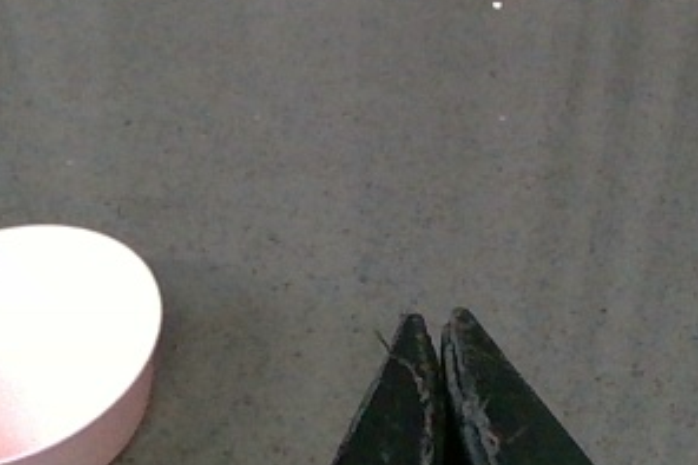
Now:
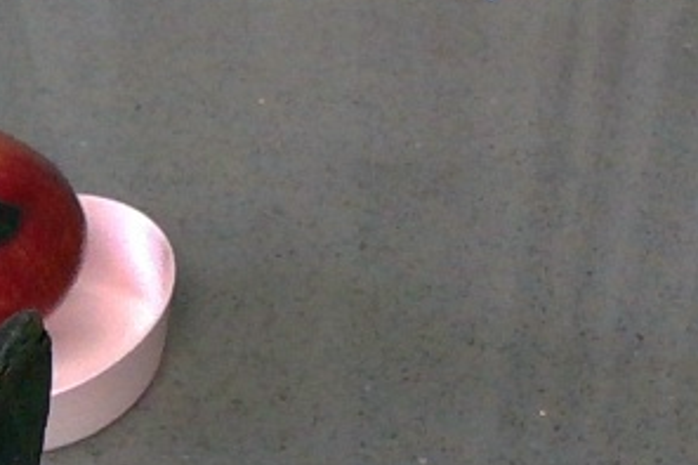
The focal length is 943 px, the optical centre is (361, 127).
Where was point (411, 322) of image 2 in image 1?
hidden
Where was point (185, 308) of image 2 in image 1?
[173, 346]
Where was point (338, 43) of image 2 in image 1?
[338, 54]
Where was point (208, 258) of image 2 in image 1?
[199, 291]
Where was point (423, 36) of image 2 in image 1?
[427, 47]
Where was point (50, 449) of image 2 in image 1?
out of view
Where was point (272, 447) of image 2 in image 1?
out of view
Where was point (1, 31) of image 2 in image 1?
out of view
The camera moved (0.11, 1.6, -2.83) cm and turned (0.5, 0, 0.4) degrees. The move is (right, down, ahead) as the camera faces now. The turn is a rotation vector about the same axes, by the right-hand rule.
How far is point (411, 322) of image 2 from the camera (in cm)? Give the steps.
Match in image 1: hidden, so can't triangulate
Depth ≈ 42.7 cm
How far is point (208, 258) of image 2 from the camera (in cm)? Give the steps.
Match in image 1: (199, 291)
Lens distortion: small
Corrected for the turn = (199, 291) rotated by (-0.5, 0, -0.4) degrees = (200, 301)
Disparity in y = 301 − 258 = 43 px
Pixels from centre = 301 − 127 = 174 px
Depth = (focal length × move down − pixels from centre × move ahead) / disparity = (943 × 1.6 − 174 × (-2.83)) / 43 = (1508.8 − (-492.42)) / 43 = 2001.22 / 43 = 46.5 cm
